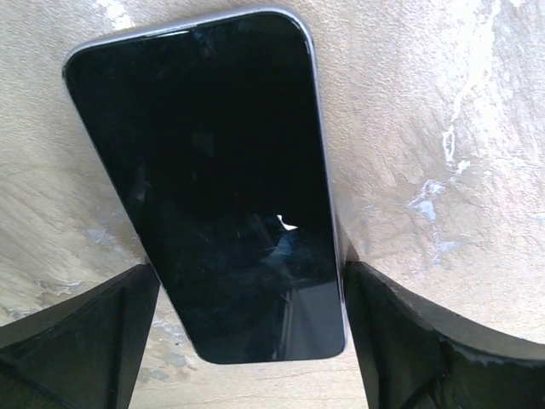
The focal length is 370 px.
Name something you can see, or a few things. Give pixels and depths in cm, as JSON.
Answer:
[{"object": "bare phone", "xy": [220, 179], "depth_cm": 11.5}]

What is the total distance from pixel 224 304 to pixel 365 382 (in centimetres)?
6.0

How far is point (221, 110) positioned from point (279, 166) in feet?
0.079

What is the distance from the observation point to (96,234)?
5.58 inches

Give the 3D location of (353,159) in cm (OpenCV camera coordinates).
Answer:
(2.7, -1.5, 12.4)

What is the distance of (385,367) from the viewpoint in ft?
0.330

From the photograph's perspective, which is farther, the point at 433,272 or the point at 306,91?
the point at 433,272

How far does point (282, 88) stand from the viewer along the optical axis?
0.100 metres

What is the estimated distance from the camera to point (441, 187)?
5.09 inches

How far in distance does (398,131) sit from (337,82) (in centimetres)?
2.6

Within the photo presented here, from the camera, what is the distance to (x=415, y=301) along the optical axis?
0.322ft

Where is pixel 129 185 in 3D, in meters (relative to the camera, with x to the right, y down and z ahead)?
(-0.046, -0.006, 0.117)

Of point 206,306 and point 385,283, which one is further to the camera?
point 206,306

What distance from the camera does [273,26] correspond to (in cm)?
9.2

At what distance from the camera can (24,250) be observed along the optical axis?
0.146m

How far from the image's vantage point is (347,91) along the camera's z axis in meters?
0.111

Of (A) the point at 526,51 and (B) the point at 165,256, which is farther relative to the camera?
(B) the point at 165,256
